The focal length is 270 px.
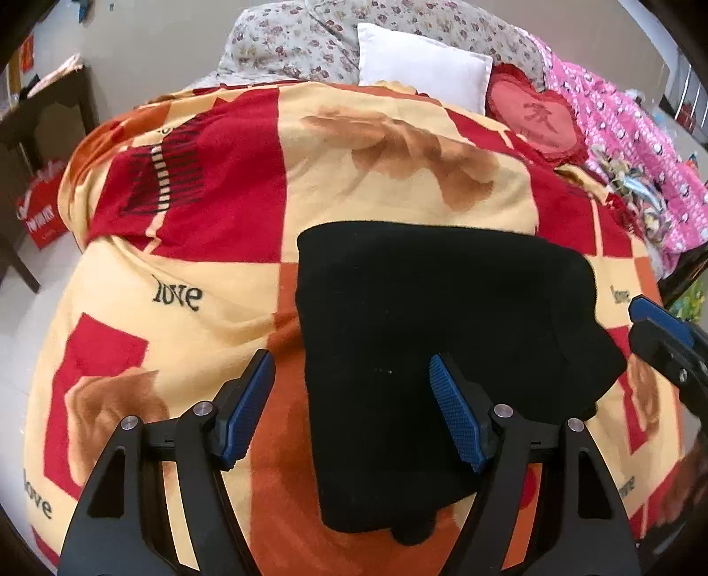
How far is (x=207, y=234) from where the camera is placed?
0.651 ft

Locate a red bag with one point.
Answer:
(42, 213)

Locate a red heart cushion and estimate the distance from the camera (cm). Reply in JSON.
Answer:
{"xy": [536, 115], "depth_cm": 55.2}

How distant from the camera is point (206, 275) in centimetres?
18.0

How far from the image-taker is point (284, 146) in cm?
20.6

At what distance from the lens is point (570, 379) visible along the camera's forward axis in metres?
0.12

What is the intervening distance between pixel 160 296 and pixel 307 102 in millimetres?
271

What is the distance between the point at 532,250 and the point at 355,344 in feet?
0.42

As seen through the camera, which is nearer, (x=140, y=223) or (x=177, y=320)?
(x=177, y=320)

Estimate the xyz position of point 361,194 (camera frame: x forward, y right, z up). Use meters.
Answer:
(0.215, 0.009, 0.079)

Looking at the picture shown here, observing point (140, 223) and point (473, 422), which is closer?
point (473, 422)

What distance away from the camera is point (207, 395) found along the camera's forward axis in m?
0.13

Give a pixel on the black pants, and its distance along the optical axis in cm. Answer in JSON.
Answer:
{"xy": [434, 328], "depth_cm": 12.1}

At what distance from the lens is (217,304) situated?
0.536 ft

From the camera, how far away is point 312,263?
0.14 m

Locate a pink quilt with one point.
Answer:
(629, 142)

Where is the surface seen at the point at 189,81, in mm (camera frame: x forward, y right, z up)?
(740, -680, 879)

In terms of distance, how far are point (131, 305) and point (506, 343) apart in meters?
0.25

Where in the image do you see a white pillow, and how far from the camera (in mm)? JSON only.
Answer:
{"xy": [421, 62], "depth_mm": 498}

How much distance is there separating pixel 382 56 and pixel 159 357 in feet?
2.48

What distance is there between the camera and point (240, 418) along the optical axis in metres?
0.07

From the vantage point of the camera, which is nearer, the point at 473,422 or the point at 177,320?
the point at 473,422
